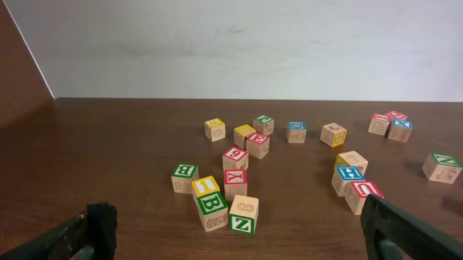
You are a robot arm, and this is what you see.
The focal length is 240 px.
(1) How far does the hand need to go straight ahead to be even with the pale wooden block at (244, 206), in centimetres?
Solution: About 13.6 centimetres along the axis.
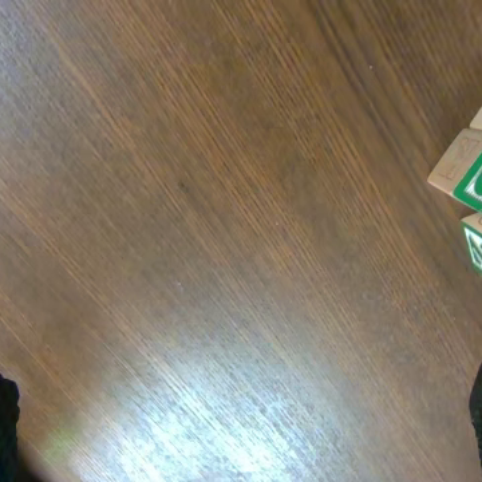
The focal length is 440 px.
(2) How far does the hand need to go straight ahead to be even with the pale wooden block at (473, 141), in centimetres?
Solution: About 12.6 centimetres along the axis.
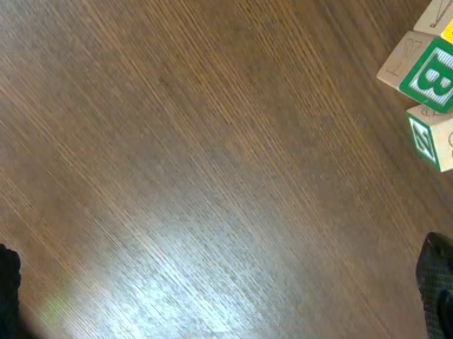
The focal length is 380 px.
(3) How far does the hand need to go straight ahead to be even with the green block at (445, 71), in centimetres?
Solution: About 11.2 centimetres along the axis.
